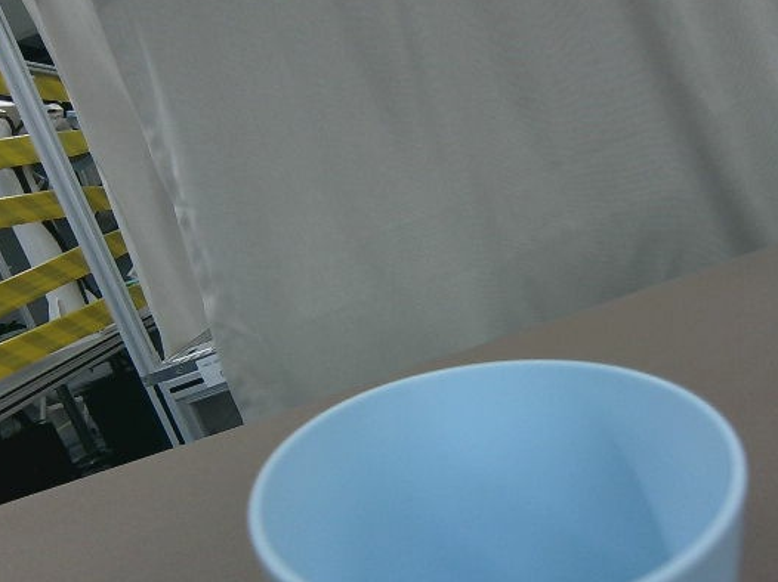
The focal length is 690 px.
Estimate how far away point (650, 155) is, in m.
1.072
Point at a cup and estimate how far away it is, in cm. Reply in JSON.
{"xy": [513, 500], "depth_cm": 17.9}
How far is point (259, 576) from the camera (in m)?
0.314
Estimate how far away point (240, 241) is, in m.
1.085
